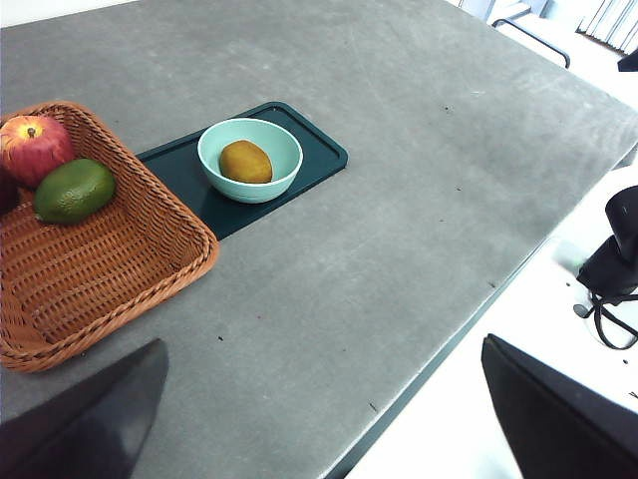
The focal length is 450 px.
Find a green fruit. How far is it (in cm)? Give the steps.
Pixel: (73, 190)
Edges: (57, 168), (88, 216)
Apparent size = √((88 - 57)² + (216 - 168)²) = 57 px
Real size ≈ 5.5 cm
Depth = focal length · real size / apparent size = 450 · 5.5 / 57 = 43.4 cm
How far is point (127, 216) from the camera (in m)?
0.49
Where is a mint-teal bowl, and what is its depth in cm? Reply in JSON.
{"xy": [281, 182], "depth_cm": 52.0}
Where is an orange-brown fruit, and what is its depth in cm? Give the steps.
Pixel: (245, 161)
Edges: (219, 161), (270, 161)
Apparent size = 270 - 219 = 51 px
Real size ≈ 6.0 cm
Depth = focal length · real size / apparent size = 450 · 6.0 / 51 = 52.9 cm
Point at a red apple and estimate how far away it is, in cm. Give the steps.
Pixel: (37, 148)
Edges: (11, 118), (51, 170)
Apparent size = √((51 - 11)² + (170 - 118)²) = 66 px
Real size ≈ 6.6 cm
Depth = focal length · real size / apparent size = 450 · 6.6 / 66 = 45.0 cm
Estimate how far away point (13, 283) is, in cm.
42.5
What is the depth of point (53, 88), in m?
0.62
